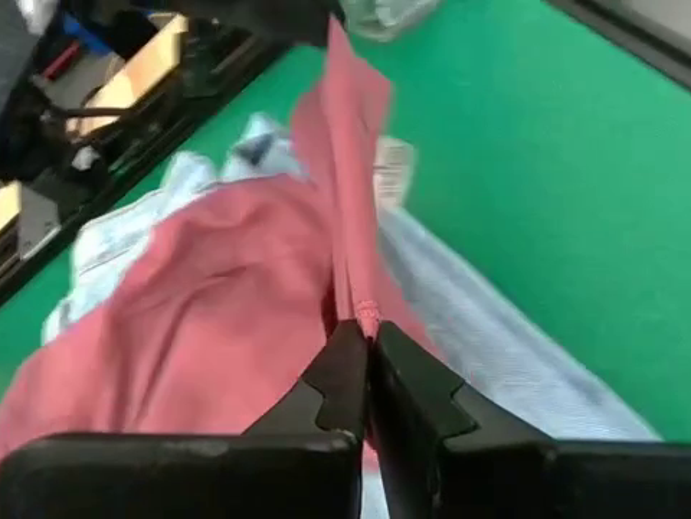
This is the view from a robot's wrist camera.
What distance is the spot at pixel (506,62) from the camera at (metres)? The camera sees the spot at pixel (506,62) at a depth of 0.287m.
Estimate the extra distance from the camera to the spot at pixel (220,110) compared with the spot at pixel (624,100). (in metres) The distance from the camera to the spot at pixel (220,110) exceeds that to the spot at pixel (624,100) by 0.147m.
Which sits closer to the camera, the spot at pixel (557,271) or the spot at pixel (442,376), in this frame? Between the spot at pixel (557,271) and the spot at pixel (442,376), the one that comes first in depth is the spot at pixel (442,376).
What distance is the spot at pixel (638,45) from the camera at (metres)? The picture puts the spot at pixel (638,45) at a depth of 0.254m.
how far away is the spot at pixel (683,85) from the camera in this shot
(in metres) The spot at pixel (683,85) appears at a camera distance of 0.238m.
